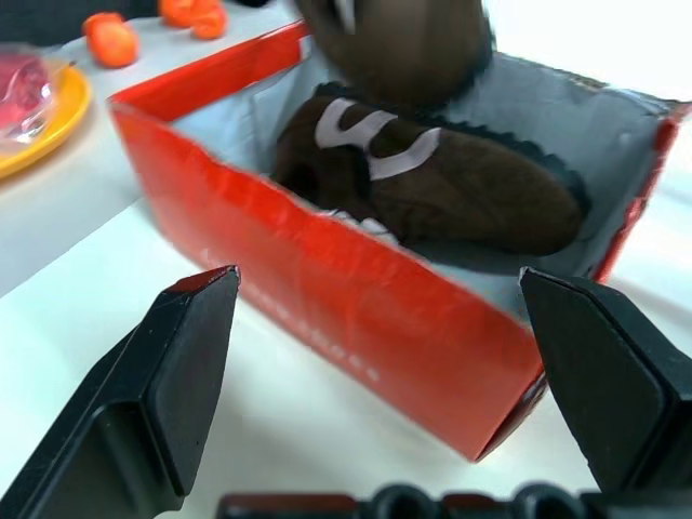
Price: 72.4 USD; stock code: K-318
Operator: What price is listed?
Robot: 72.4 USD
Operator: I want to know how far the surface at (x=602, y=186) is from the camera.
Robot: 19.7 centimeters
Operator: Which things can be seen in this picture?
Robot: A red box, a brown shoe, another dark brown item, orange objects, a yellow dish with a pink item, and black gripper jaws are in view.
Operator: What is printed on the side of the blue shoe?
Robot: The shoe is actually dark brown, and its side has a pale, curving stripe.
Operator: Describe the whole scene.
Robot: A worn red box with a grey interior sits open on a white surface, with a dark brown shoe inside and another dark brown item above it. Small orange objects and a yellow dish holding something pink and shiny are in the upper left. Black gripper jaws reach in from the bottom corners.
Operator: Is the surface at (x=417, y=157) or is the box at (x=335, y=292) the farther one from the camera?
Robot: The surface at (x=417, y=157)
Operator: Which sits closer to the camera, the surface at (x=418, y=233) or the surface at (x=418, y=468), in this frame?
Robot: The surface at (x=418, y=468)
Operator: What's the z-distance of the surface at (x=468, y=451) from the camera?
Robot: 15.0 centimeters
